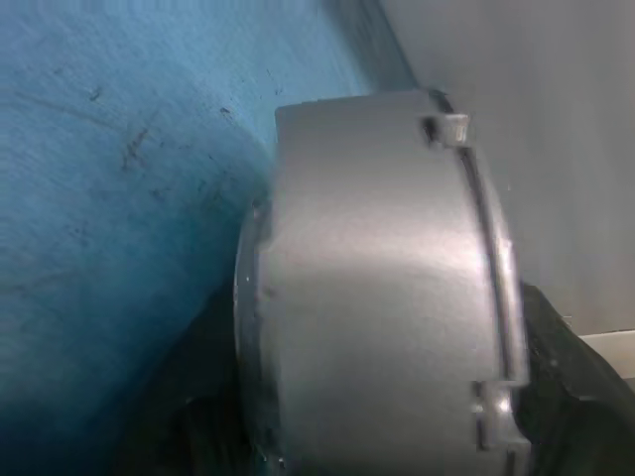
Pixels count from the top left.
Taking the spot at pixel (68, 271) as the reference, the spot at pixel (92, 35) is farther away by 2 cm.
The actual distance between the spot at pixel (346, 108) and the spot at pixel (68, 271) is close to 6 cm.
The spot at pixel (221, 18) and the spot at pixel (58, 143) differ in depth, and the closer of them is the spot at pixel (58, 143).
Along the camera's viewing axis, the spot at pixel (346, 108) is 7 cm out.
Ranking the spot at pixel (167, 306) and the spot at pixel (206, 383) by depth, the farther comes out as the spot at pixel (167, 306).
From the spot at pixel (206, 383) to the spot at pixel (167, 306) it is 3 cm.
